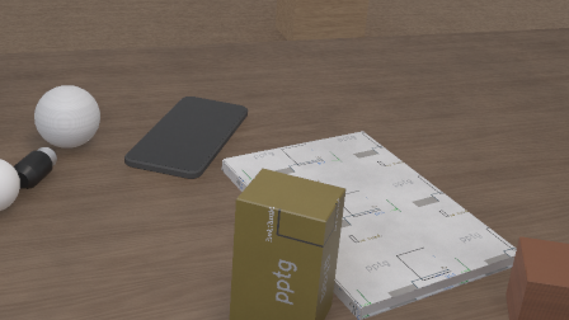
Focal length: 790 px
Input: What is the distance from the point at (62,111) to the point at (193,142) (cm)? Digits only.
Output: 12.0
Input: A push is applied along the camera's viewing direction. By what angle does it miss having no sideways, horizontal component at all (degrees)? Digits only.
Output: 61
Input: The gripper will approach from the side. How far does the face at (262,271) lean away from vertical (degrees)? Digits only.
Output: 0
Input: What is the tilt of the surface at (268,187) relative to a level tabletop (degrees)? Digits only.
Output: 0
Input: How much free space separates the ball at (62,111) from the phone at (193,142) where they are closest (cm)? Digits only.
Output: 3.6
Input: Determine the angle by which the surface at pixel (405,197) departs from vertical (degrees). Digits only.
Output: 90
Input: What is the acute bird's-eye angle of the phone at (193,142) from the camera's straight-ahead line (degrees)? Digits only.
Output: 13
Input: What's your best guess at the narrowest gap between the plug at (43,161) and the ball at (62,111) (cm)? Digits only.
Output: 1.7
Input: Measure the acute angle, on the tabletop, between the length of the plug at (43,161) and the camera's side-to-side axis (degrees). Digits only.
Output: 76
